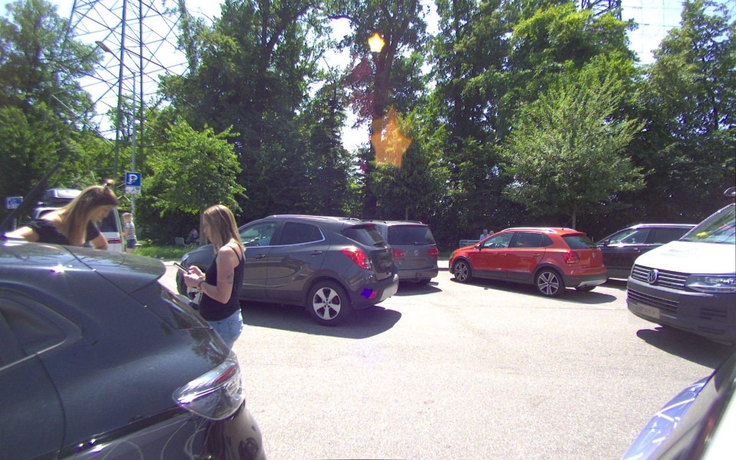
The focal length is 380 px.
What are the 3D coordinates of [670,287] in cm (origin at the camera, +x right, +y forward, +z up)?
(379, 469, -74)

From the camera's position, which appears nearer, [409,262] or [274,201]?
[409,262]

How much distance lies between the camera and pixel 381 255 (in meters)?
5.95

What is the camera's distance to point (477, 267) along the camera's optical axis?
32.6ft

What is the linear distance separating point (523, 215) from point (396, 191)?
10.1 meters

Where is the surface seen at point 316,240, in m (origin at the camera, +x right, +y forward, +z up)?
(-0.73, 5.98, -0.22)

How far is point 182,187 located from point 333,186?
12.1 m

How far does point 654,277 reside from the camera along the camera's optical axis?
507 centimetres

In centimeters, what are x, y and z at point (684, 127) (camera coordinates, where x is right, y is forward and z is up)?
(1739, 2062, 513)

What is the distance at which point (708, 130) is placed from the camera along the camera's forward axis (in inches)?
892

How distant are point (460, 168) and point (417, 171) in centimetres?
882

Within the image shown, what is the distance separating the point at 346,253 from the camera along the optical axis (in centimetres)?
570

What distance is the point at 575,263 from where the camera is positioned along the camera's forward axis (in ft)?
26.2

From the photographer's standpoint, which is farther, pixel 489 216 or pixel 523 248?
pixel 489 216

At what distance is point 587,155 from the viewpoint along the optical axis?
16182 mm

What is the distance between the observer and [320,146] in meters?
26.3

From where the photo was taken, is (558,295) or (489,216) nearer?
(558,295)

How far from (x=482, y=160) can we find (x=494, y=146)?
91.6 inches

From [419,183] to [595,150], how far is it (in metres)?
7.77

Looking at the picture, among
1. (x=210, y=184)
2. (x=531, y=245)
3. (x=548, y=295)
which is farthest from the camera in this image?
(x=210, y=184)

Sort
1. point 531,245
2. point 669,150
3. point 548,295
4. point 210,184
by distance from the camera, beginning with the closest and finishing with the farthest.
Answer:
point 548,295, point 531,245, point 210,184, point 669,150

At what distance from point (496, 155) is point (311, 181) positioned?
13.3 metres

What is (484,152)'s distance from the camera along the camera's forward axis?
25165mm
